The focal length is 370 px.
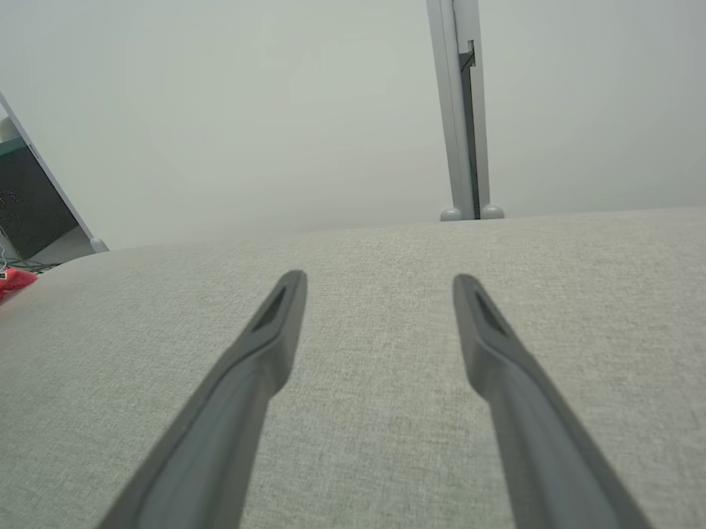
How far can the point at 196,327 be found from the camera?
1.006 ft

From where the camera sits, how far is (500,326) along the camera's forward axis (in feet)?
0.273

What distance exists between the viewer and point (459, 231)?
348 mm

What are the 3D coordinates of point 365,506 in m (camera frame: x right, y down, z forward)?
(0.005, 0.104, 0.157)

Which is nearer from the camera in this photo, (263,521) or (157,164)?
(263,521)

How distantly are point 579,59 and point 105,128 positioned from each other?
0.914 m

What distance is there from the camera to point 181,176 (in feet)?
2.731

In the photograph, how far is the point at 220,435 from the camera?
6.5 cm

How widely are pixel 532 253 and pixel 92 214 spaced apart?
3.630ft

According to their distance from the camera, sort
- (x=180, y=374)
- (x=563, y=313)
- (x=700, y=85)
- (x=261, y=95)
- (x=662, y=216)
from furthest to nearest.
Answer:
(x=261, y=95), (x=700, y=85), (x=662, y=216), (x=180, y=374), (x=563, y=313)

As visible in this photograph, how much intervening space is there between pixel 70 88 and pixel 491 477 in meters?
1.025

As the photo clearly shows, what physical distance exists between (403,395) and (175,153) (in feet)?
2.590

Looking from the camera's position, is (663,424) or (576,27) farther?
(576,27)

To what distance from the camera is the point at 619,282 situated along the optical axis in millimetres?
228

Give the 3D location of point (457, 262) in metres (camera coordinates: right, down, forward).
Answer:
(0.085, -0.002, 0.297)

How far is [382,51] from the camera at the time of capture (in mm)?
560

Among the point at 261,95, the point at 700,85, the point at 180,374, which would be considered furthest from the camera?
the point at 261,95

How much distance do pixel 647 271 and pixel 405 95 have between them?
1.514 ft

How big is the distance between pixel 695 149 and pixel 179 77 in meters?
0.858

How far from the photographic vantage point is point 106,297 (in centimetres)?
41.1

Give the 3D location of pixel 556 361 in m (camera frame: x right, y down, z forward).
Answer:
(0.109, 0.052, 0.189)

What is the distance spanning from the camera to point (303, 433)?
0.638ft

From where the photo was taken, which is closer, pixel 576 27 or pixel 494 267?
pixel 494 267
